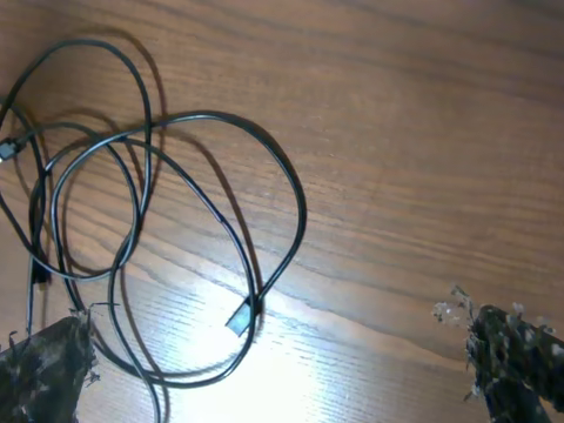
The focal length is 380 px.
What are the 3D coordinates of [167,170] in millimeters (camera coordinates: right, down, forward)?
(-90, -32, 295)

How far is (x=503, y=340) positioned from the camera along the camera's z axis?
80mm

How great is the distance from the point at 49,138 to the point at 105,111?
59 millimetres

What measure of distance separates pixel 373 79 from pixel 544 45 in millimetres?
102

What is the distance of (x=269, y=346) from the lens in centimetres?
29.2

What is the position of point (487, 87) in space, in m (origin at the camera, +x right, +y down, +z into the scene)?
(0.130, -0.079, 0.244)

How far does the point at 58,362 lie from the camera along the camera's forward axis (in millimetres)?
85

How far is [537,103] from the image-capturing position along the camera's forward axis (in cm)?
24.0

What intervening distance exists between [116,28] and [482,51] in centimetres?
26.4

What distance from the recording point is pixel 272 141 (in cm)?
27.6

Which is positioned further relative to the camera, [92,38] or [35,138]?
[35,138]

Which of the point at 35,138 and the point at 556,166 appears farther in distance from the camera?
the point at 35,138

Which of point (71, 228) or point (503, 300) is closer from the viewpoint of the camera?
point (503, 300)

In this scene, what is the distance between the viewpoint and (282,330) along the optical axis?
0.289 metres

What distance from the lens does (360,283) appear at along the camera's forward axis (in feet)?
0.897

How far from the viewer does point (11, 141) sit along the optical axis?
1.047 ft

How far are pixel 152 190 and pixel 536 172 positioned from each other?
0.269m
